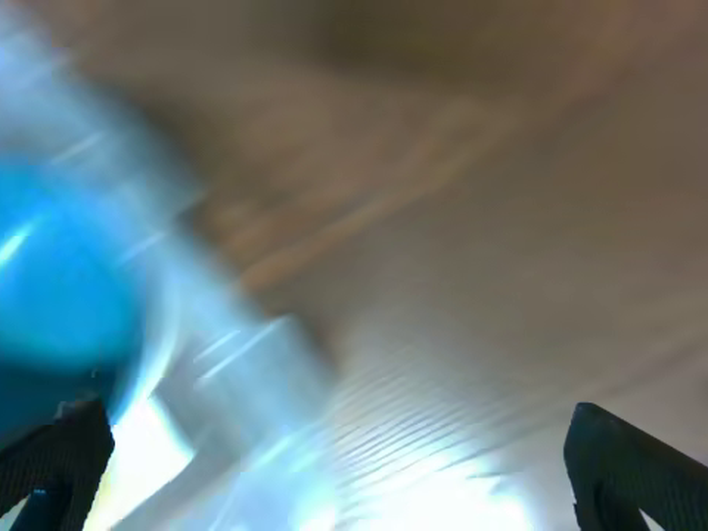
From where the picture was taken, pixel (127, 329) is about 31.0 centimeters away.
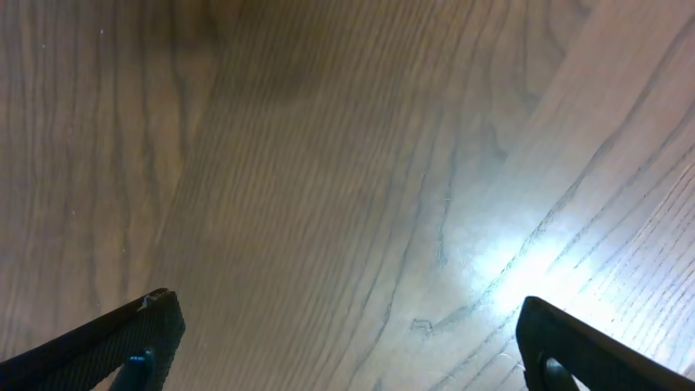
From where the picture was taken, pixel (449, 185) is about 21.7 centimeters away.
